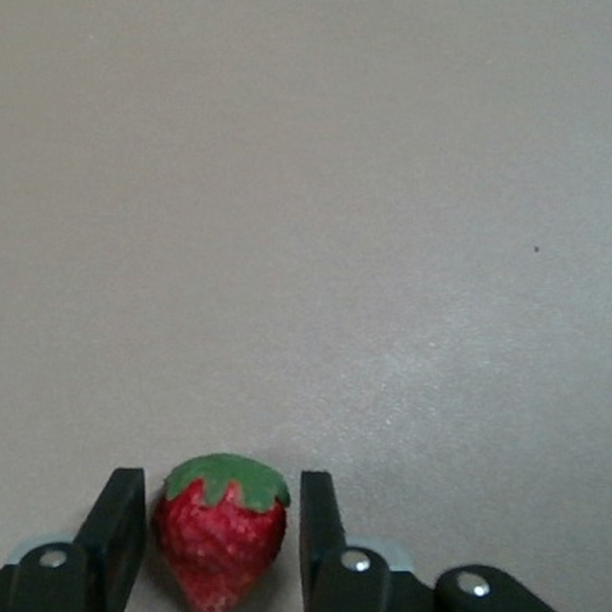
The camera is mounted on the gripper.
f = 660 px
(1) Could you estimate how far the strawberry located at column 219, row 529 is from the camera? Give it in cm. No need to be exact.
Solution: It's 14 centimeters away.
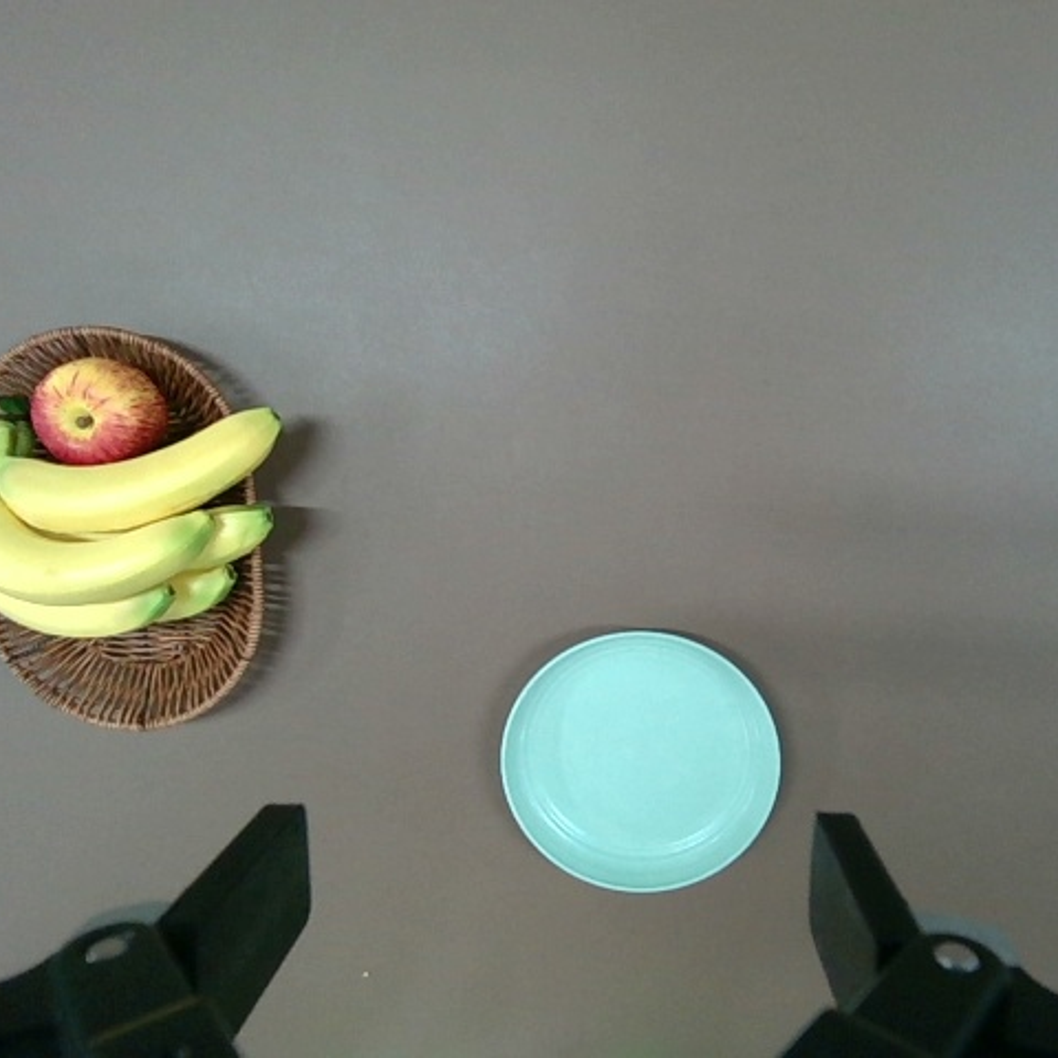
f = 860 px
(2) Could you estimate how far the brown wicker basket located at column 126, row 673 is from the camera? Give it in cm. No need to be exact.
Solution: It's 62 centimeters away.
